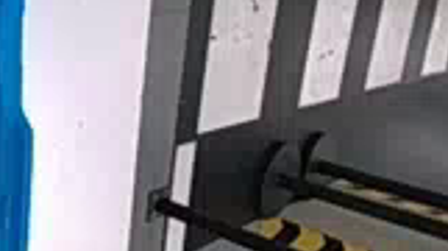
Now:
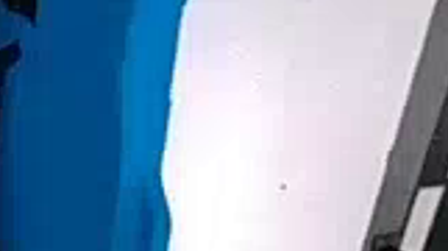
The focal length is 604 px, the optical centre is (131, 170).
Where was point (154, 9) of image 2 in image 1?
[7, 20]
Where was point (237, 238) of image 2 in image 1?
[56, 165]
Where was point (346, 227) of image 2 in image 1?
[122, 150]
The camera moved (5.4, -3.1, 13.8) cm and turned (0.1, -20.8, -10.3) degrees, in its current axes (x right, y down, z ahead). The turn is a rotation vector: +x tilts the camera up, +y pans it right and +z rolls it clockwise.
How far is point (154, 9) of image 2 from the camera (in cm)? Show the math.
Match in image 1: (7, 20)
Lens distortion: small
With the camera's turn undone = (7, 20) rotated by (-0.1, 20.8, 10.3) degrees = (257, 21)
Shift in x = 257 - 154 = 103 px
Pixels from centre = 257 - 131 = 126 px
Depth = (focal length * move right - pixels from centre * move ahead) / shift = (604 * 5.4 - 126 * 13.8) / 103 = (3261.6 - 1738.8) / 103 = 1522.8 / 103 = 14.8 cm
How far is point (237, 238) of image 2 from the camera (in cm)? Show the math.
Match in image 1: (56, 165)
Lens distortion: small
With the camera's turn undone = (56, 165) rotated by (-0.1, 20.8, 10.3) degrees = (279, 173)
Shift in y = 173 - 238 = -65 px
Pixels from centre = 173 - 170 = 3 px
Depth = (focal length * move down - pixels from centre * move ahead) / shift = (604 * (-3.1) - 3 * 13.8) / (-65) = (-1872.4 - 41.4) / (-65) = -1913.8 / (-65) = 29.4 cm
